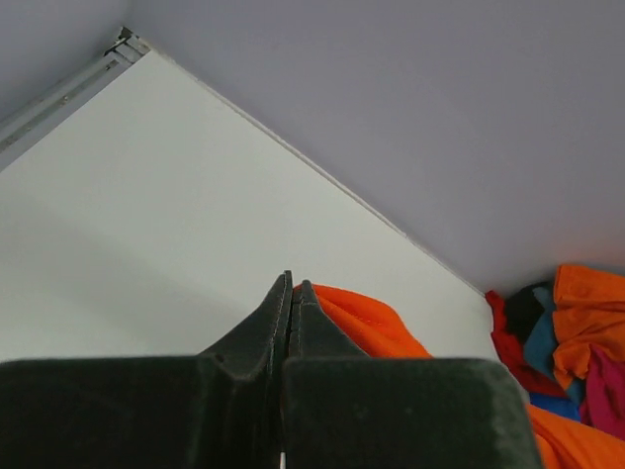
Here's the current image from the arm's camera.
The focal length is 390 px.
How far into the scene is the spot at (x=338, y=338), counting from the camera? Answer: approximately 0.09 m
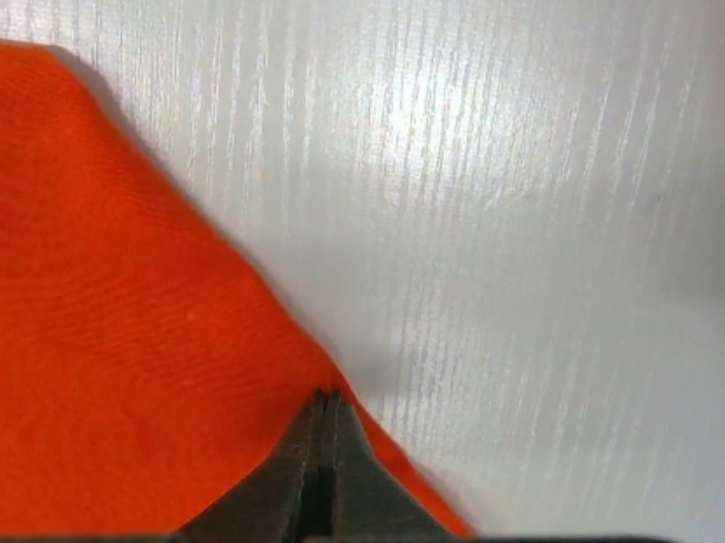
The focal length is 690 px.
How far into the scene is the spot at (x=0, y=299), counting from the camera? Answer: approximately 0.13 m
